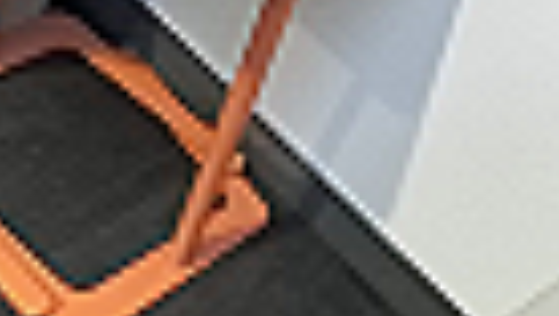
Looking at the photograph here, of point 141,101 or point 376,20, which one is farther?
point 141,101

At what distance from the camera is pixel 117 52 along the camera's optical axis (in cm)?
134.3

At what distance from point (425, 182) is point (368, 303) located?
0.850 feet

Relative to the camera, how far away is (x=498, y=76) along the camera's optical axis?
977 millimetres

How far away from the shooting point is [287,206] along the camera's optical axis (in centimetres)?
130.0

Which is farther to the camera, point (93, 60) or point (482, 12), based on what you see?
point (93, 60)

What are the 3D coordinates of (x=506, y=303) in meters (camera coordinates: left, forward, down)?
(-0.365, 1.120, 0.233)

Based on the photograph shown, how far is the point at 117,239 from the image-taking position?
1.104m

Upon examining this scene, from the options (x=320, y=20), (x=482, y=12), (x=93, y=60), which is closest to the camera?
(x=482, y=12)

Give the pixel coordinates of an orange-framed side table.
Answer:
(198, 166)

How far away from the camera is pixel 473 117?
1023mm

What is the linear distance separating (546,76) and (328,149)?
0.393 meters

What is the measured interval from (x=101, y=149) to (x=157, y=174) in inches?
3.68

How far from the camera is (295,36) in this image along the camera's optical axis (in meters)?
1.159

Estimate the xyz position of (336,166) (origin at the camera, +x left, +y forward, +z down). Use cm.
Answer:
(-9.6, 121.2, 1.5)

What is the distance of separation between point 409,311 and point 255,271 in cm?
28.5

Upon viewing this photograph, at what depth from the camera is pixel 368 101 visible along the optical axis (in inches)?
44.15

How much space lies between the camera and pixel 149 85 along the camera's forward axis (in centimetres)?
132.7
